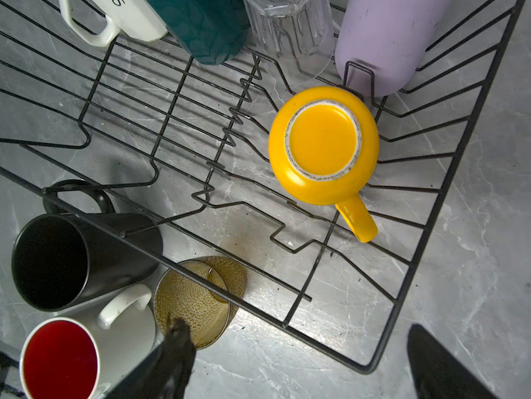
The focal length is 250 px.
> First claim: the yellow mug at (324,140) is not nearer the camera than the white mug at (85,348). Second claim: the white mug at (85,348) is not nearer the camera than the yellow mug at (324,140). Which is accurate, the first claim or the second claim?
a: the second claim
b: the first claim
a
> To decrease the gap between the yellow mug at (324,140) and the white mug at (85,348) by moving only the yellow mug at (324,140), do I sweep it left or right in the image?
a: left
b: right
a
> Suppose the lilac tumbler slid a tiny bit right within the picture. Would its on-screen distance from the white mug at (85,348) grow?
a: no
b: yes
b
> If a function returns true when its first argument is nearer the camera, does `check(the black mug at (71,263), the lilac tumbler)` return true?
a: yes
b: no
b
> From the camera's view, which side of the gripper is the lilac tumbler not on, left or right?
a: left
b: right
a
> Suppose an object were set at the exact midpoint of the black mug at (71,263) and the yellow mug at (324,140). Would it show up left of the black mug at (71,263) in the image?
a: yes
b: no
b
